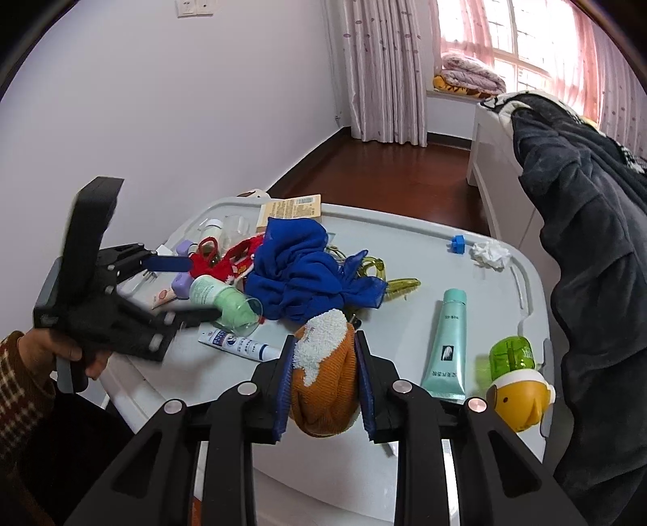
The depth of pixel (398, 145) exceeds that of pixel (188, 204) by 93.0 cm.
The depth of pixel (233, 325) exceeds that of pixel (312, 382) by 16.8 cm.
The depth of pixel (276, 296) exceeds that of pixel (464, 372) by 6.8 cm.
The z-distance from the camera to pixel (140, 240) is 57.0 cm.
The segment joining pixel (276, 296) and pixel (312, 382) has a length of 18.2 cm.
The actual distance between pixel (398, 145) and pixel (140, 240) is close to 178.9 cm.
